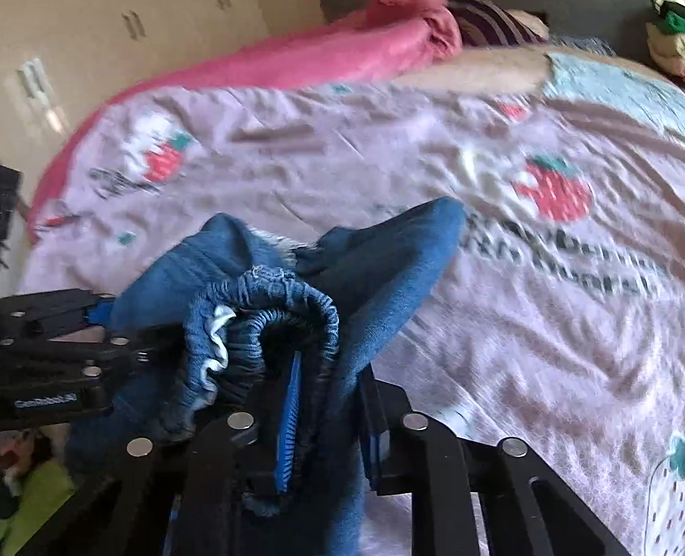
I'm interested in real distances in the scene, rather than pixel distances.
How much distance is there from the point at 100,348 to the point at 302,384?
85 millimetres

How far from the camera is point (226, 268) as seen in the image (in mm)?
168

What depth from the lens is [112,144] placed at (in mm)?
461

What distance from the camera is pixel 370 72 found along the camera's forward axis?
0.667m

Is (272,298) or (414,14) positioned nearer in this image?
(272,298)

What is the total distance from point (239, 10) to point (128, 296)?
2891 mm

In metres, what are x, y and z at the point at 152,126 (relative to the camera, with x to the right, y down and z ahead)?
(-0.342, -0.280, 0.480)

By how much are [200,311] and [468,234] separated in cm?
19.2

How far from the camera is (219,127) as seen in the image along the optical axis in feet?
1.615

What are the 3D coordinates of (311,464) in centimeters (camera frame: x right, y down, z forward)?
(-1.0, 6.4, 10.0)

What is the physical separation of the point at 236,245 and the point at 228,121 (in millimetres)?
421

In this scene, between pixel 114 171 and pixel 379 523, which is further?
pixel 114 171

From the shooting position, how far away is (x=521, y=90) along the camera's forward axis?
0.500 meters

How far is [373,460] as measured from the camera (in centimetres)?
6.8

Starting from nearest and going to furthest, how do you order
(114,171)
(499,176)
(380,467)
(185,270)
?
(380,467), (185,270), (499,176), (114,171)

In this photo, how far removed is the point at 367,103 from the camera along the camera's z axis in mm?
475

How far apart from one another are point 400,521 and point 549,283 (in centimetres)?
16.5

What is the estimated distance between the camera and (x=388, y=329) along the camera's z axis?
4.64 inches

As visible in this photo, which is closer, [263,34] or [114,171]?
[114,171]

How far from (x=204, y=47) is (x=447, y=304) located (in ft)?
8.661

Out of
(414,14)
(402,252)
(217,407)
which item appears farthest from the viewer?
(414,14)

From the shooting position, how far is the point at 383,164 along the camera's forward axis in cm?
32.6

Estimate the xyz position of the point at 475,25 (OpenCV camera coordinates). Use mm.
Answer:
(557, -1014, 950)
